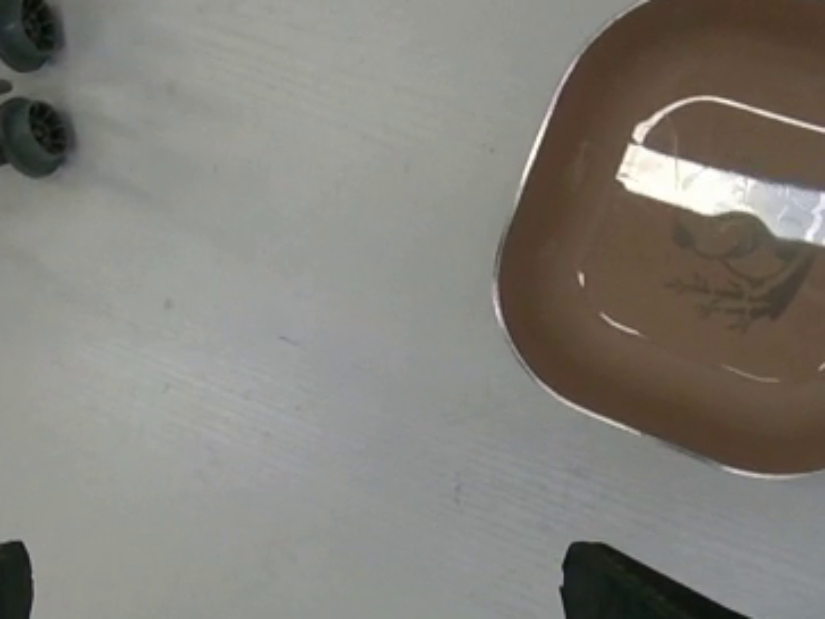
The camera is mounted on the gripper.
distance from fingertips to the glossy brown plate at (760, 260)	24.2 cm.
